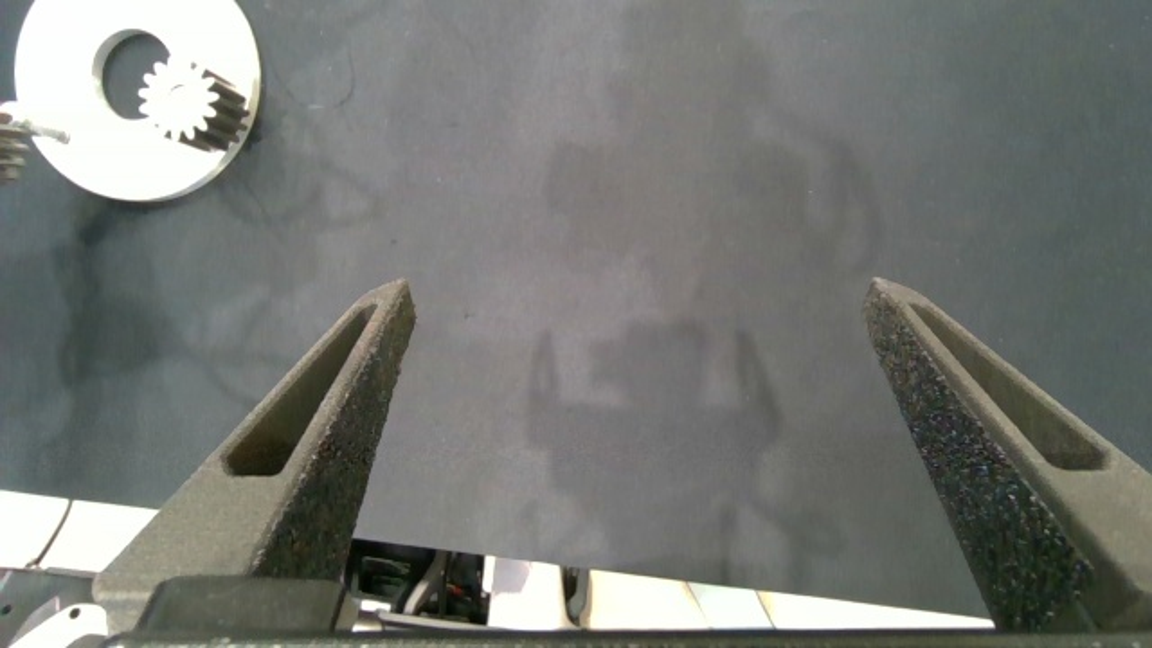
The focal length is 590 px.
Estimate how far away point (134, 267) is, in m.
0.33
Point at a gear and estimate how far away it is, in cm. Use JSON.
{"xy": [193, 105], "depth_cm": 29.0}
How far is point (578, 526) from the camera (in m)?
0.32
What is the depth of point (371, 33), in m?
0.32
